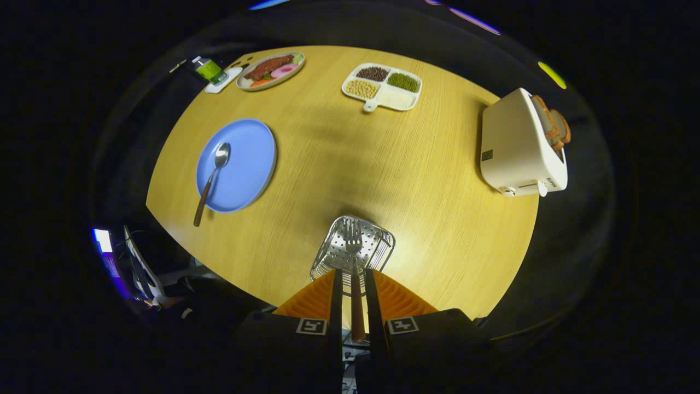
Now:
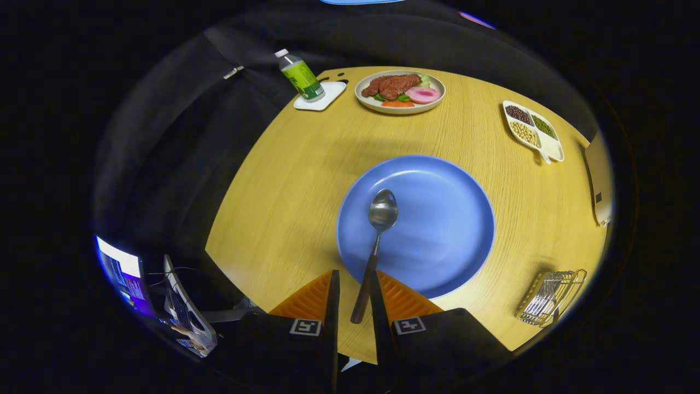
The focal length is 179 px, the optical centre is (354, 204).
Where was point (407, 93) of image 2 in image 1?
[273, 72]
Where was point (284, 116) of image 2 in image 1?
[197, 99]
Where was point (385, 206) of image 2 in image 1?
[224, 153]
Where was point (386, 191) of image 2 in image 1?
[225, 143]
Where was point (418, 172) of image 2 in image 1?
[241, 130]
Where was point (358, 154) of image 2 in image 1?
[223, 124]
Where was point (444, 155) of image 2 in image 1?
[270, 117]
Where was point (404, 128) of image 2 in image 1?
[255, 101]
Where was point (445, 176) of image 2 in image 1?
[259, 132]
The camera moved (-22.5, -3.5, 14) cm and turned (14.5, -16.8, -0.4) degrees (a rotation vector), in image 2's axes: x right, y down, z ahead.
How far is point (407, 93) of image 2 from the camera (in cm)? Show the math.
In image 1: (273, 72)
Lens distortion: too large to triangulate
Estimated depth ≈ 31.8 cm
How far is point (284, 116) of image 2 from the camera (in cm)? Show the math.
In image 1: (197, 99)
Lens distortion: too large to triangulate
Estimated depth ≈ 44.6 cm
